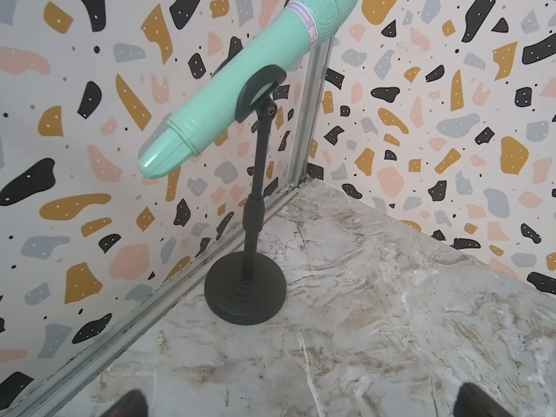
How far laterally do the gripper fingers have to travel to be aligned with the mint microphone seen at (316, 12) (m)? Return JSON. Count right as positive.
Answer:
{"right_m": 0.013}
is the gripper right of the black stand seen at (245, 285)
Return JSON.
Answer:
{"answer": true}
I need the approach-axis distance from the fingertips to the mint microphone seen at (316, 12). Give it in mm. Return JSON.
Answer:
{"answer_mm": 229}
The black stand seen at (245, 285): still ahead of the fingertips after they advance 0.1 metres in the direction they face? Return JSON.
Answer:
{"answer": true}
